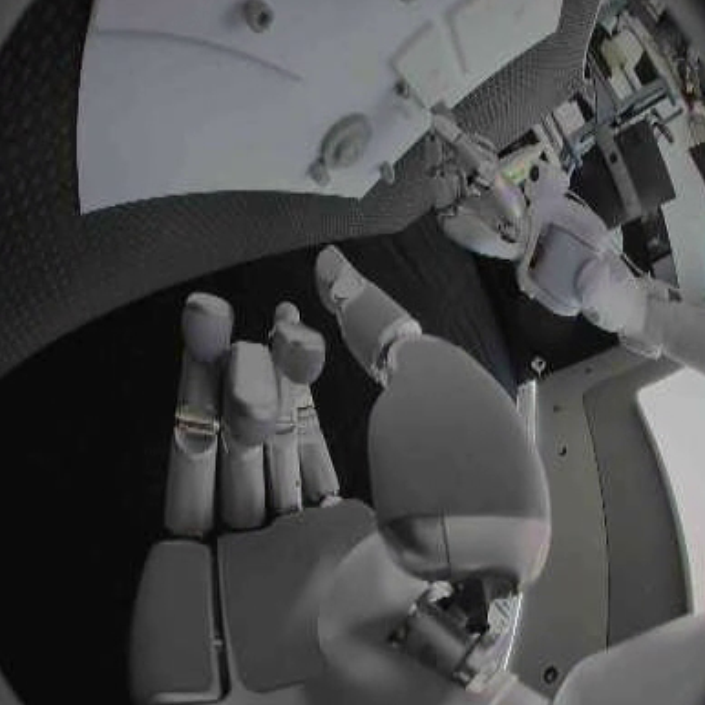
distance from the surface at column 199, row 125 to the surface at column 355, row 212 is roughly 333 mm
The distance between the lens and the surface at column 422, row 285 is 1610 mm.
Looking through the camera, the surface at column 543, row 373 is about 2559 mm away.
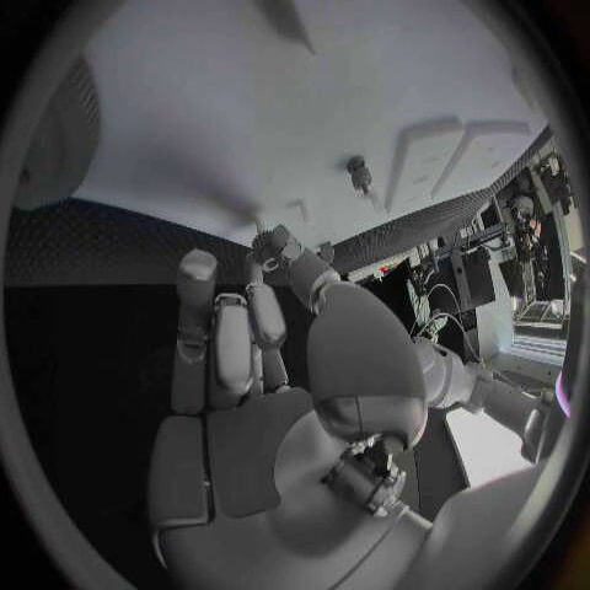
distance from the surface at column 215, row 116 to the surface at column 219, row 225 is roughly 75 mm
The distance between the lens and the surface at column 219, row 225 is 118 mm.
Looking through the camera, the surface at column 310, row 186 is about 112 mm away.
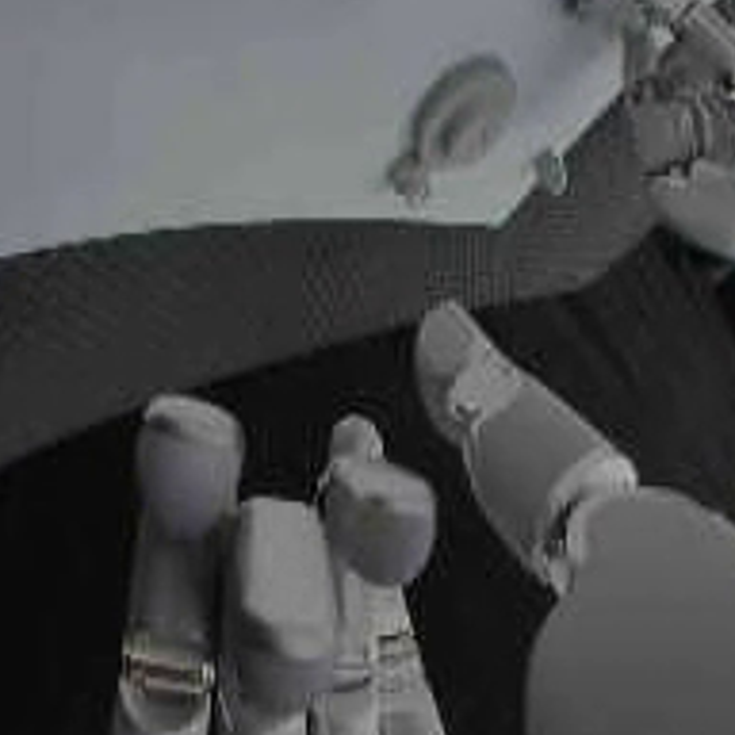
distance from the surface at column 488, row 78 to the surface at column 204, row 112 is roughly 129 mm
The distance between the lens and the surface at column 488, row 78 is 236 mm.
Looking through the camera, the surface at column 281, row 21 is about 171 mm away.
